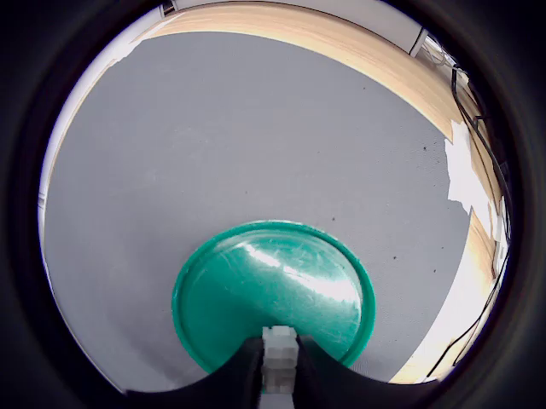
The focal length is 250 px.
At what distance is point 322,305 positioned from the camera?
0.089 m

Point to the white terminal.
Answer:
(278, 351)

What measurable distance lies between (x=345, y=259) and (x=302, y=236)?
2.0 cm

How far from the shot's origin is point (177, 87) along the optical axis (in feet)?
0.364

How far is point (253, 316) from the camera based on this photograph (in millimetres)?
88

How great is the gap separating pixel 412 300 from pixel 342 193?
67 mm

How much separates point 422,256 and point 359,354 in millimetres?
57

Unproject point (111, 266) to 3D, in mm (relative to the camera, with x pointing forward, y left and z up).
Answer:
(94, 90, -30)

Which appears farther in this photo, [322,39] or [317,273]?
[322,39]

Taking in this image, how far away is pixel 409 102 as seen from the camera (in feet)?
0.362

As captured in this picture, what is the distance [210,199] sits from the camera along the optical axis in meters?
0.100

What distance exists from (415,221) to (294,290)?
66mm

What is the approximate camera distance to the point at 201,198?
10.0 centimetres

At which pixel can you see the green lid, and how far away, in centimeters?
[273,294], 9.0 centimeters

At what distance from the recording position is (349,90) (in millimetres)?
110

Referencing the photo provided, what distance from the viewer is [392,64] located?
0.385 ft

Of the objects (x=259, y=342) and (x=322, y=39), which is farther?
(x=322, y=39)

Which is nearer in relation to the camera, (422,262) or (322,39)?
(422,262)

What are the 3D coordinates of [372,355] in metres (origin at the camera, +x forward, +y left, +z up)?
(0.086, -0.049, -0.073)
